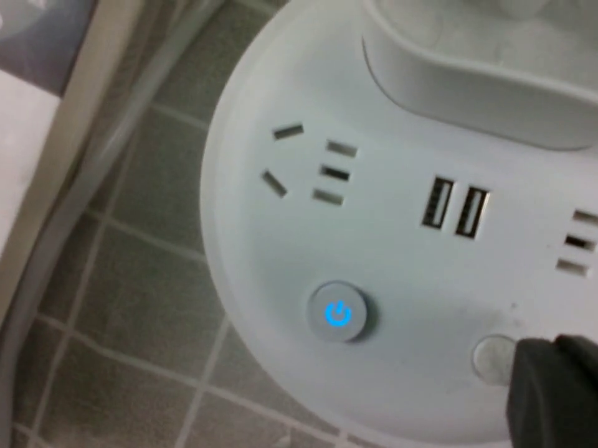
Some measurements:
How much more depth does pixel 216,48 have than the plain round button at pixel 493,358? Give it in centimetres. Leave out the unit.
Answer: 3.1
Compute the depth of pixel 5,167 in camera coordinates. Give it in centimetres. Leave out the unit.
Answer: 16.0
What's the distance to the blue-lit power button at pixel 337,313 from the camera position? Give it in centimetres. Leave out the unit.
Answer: 15.2
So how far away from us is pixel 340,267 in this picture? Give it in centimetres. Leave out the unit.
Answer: 15.3
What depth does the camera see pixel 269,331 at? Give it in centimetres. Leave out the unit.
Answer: 15.8
